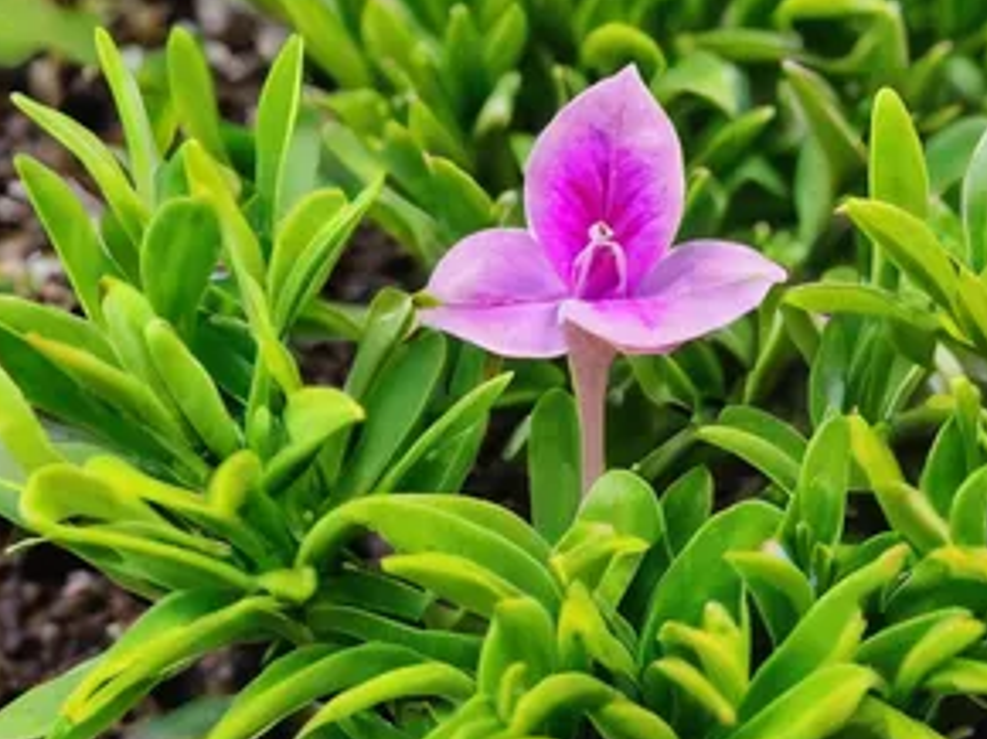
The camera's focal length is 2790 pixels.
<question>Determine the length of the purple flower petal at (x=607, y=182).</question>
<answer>~2.1 cm</answer>
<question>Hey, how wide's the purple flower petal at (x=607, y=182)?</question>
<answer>~1.5 cm</answer>
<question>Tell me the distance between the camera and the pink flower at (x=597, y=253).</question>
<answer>~26.0 cm</answer>
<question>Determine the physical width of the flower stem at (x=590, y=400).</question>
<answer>~0.3 cm</answer>
